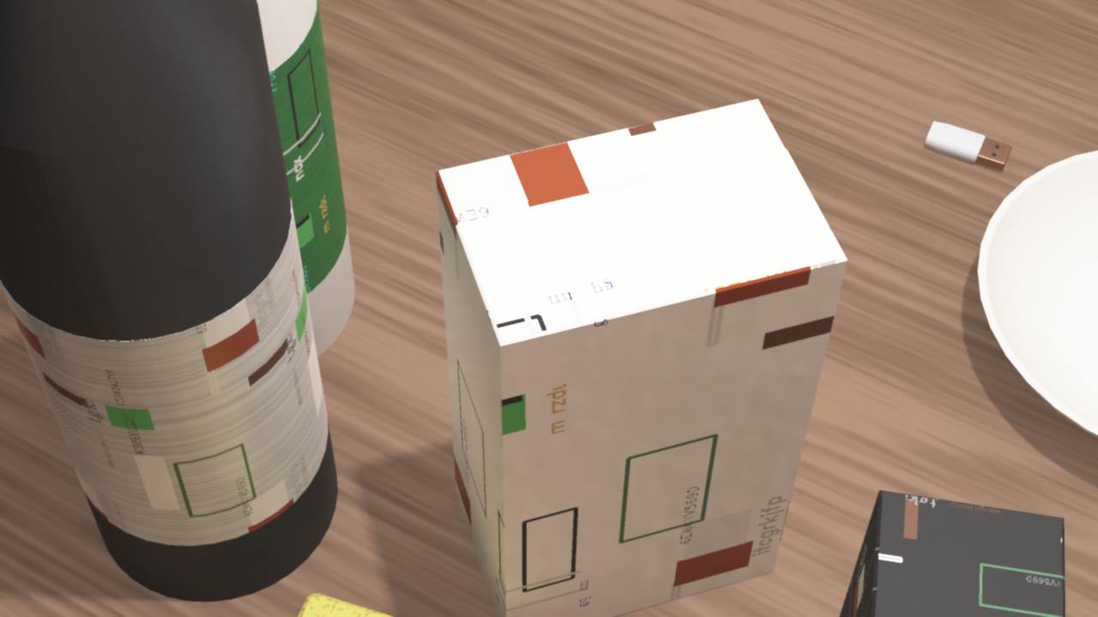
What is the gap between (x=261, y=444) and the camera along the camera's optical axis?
0.535 m

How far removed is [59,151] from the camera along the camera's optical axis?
411 mm

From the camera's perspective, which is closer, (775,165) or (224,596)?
(775,165)

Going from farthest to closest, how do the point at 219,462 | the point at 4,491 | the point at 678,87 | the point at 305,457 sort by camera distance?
the point at 678,87 > the point at 4,491 > the point at 305,457 > the point at 219,462

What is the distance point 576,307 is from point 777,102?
32.5 centimetres

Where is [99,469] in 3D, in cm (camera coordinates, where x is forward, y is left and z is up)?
(53.6, 14.3, -5.1)

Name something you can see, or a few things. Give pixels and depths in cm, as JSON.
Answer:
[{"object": "box", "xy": [632, 358], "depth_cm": 46.9}]

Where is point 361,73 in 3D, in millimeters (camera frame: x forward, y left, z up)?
(758, 84, 106)

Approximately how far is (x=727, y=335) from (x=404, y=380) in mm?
210

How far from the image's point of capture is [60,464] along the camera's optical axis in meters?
0.629

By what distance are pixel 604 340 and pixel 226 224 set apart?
107mm

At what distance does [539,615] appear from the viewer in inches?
22.59

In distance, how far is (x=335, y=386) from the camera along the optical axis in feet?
2.140

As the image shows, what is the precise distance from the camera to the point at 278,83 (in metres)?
0.544

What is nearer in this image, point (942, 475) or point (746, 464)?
point (746, 464)

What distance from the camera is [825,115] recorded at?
2.443 feet

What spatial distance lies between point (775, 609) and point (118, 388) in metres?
0.245

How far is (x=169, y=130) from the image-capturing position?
41.7 centimetres
